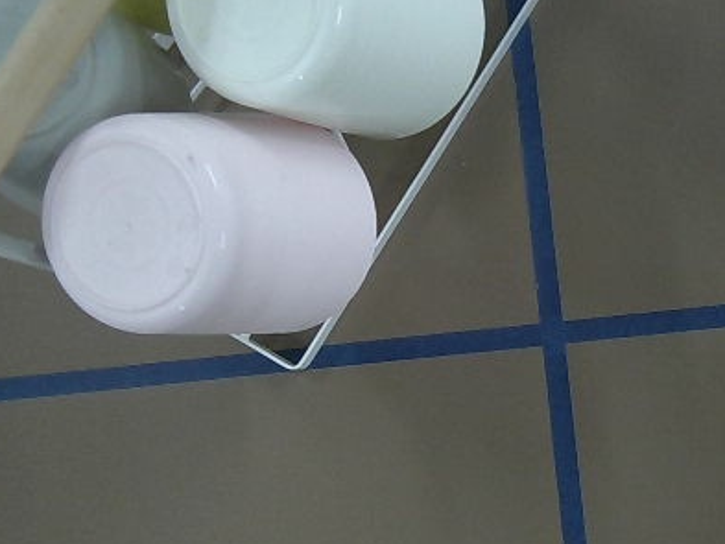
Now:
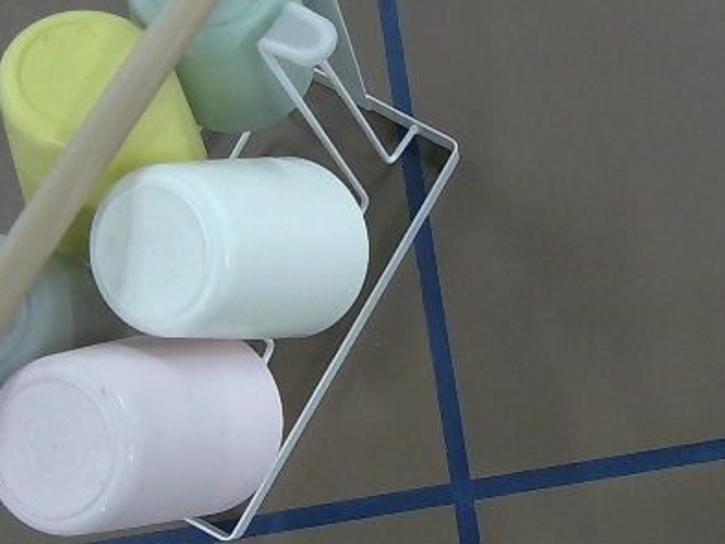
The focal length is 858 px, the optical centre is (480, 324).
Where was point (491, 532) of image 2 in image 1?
[582, 378]
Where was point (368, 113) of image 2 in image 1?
out of view
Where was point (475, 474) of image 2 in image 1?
[567, 316]
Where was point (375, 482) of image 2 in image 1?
[456, 317]
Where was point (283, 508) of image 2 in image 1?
[353, 339]
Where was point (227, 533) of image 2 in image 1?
[293, 363]
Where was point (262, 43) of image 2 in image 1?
out of view
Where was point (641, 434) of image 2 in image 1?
out of view
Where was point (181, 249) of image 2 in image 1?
out of view
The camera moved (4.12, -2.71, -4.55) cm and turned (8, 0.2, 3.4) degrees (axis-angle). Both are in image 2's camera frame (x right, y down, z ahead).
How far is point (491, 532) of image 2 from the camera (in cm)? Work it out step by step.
Same point in image 1: (582, 378)
Lens distortion: small
With the camera's turn undone = (582, 378) rotated by (-8, -0.2, -3.4) degrees = (587, 494)
Disparity in x = 587 - 491 = 96 px
Pixels from centre = 587 - 480 = 107 px
Depth = (focal length * move right - pixels from centre * move ahead) / disparity = (858 * 4.12 - 107 * (-4.55)) / 96 = (3534.96 - (-486.85)) / 96 = 4021.81 / 96 = 41.9 cm
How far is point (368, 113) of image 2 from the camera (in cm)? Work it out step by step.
Same point in image 1: out of view, so can't triangulate
Estimated depth ~ 46.3 cm
